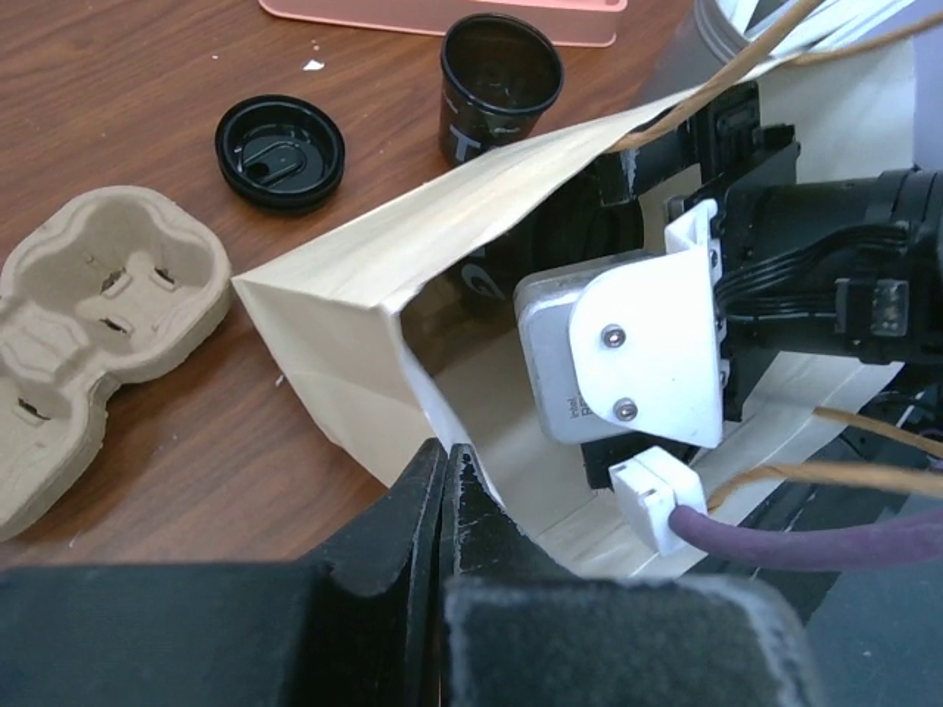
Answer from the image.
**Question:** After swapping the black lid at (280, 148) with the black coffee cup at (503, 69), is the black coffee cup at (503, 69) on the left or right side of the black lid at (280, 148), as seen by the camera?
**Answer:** Left

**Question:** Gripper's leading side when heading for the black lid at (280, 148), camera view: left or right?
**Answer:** Left

